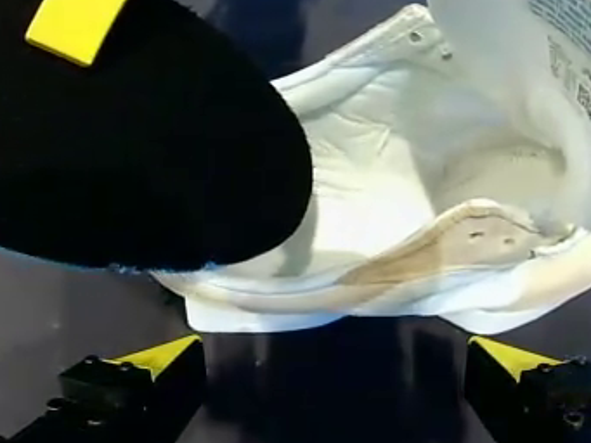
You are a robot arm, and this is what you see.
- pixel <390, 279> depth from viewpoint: 0.101 meters
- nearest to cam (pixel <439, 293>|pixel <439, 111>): pixel <439, 293>
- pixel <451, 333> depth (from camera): 0.178 meters
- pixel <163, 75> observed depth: 0.092 meters
